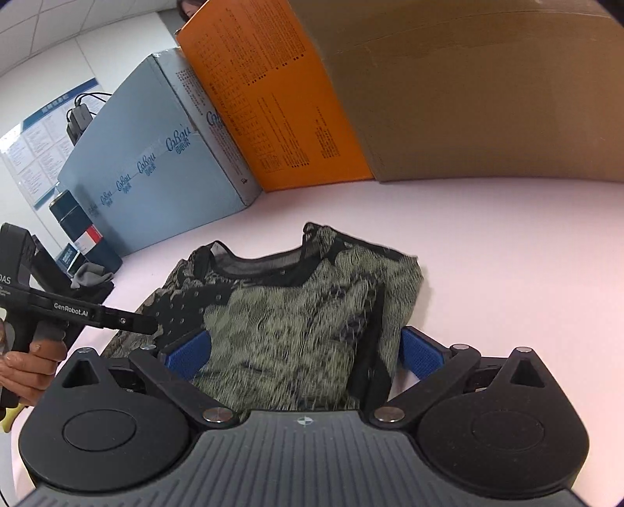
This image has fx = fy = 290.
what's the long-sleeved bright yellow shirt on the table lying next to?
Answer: the shirt is dark green and black, not yellow
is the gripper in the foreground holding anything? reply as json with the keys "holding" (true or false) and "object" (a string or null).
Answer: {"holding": false, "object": null}
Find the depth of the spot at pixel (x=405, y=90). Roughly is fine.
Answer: approx. 208 millimeters
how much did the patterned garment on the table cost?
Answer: the photo doesn't show what it cost, so i can't tell.
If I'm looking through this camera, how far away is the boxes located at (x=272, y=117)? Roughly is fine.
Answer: approx. 336 millimeters
